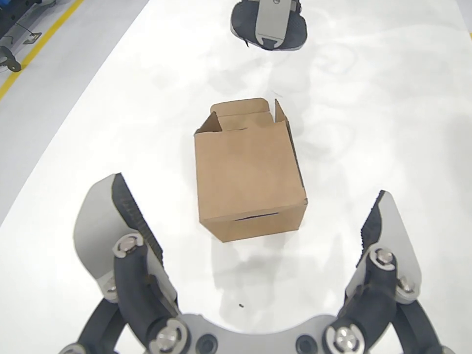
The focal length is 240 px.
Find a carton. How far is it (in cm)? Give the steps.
Position in the image: (250, 178)
Endpoints: (196, 176), (297, 160)
Apparent span = √((297 − 196)² + (176 − 160)²) = 102 px
True span ≈ 8.1 cm
Distance = focal length × true span ÷ apparent span = 240 × 8.1 ÷ 102 = 19.1 cm
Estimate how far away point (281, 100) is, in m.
0.32
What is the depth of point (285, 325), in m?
0.20
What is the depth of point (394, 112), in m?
0.31
